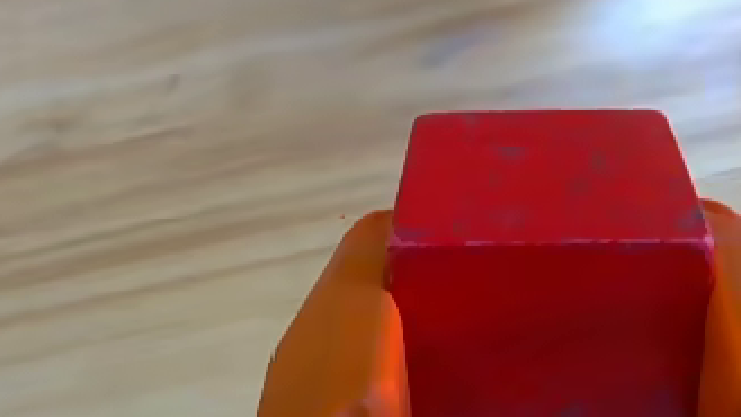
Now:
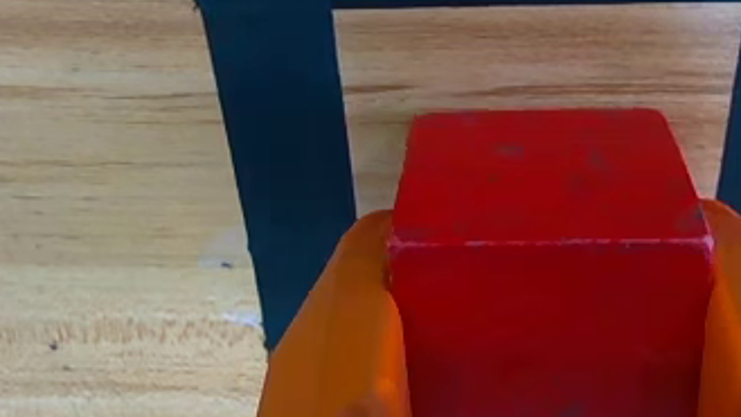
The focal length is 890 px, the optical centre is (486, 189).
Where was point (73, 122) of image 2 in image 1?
hidden
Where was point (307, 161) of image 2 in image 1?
out of view
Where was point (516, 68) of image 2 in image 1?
out of view
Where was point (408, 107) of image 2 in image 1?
out of view
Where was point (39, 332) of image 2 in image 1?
hidden
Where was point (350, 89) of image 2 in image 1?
out of view
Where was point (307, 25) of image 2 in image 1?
out of view
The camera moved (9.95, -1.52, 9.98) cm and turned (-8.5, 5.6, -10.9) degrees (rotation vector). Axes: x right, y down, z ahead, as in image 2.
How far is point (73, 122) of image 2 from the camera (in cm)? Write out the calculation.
In image 1: hidden, so can't triangulate
Depth ≈ 14.5 cm
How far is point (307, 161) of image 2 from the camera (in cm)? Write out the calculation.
In image 1: out of view, so can't triangulate
Depth ≈ 14.9 cm
